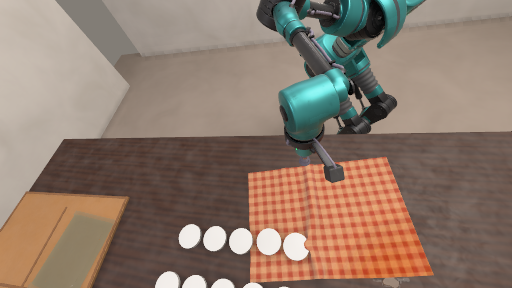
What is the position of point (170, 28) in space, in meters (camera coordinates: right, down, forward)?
(-0.910, -1.229, 2.364)

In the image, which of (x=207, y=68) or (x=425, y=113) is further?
(x=207, y=68)

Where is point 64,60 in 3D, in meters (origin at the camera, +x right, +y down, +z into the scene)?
(-1.534, -0.669, 1.780)

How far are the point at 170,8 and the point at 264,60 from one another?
41.31 inches

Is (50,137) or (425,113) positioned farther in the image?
(50,137)

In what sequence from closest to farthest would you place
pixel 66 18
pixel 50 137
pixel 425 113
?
pixel 425 113, pixel 50 137, pixel 66 18

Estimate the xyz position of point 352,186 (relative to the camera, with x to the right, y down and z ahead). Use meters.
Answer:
(0.287, 0.126, 0.661)

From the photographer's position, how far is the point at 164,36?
2453mm

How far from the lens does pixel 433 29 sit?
2.008 meters

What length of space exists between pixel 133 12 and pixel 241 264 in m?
2.639

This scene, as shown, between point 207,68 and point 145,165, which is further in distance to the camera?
point 207,68

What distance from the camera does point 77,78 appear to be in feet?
6.168

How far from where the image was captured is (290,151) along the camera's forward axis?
767 millimetres

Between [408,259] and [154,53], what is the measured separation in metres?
2.981

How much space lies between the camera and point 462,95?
1591 mm

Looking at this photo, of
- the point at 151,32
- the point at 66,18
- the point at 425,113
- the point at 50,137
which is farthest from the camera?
the point at 151,32

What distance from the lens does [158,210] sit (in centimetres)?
74.3

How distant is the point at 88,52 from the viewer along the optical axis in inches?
77.84

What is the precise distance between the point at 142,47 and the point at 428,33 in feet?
9.672

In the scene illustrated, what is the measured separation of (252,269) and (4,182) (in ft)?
5.909

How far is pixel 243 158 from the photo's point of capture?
78.8 cm

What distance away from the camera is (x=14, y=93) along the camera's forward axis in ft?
4.832

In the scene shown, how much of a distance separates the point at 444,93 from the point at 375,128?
592 millimetres
